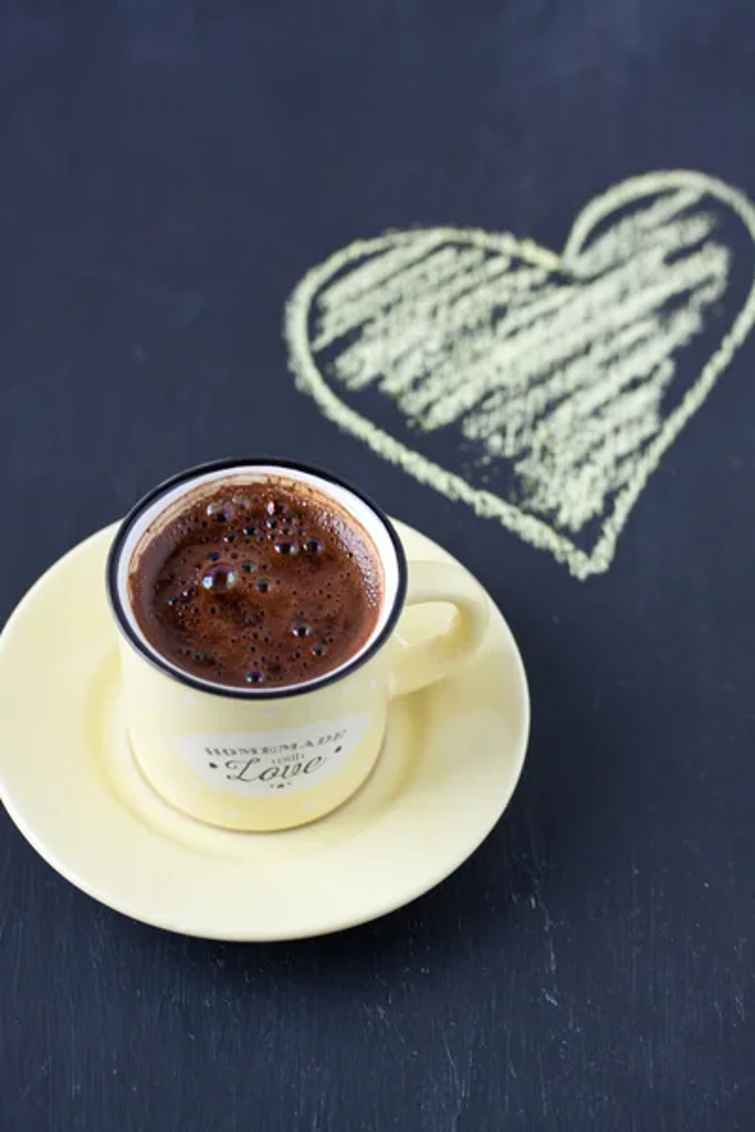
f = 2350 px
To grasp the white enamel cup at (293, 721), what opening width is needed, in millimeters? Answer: About 77 millimeters.
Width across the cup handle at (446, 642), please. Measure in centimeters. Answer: About 1.9 centimeters.
